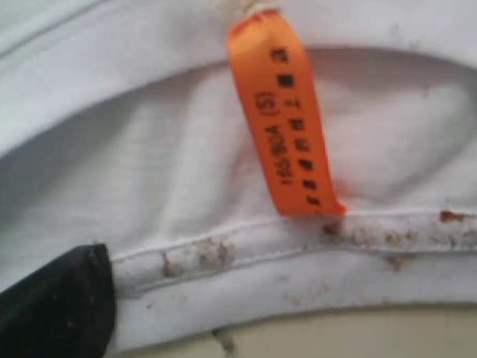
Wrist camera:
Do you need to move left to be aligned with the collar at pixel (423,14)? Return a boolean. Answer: false
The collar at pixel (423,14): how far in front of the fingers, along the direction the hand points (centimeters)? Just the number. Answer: 1.0
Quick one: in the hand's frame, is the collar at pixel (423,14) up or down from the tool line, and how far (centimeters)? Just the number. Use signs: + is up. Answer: 5.9
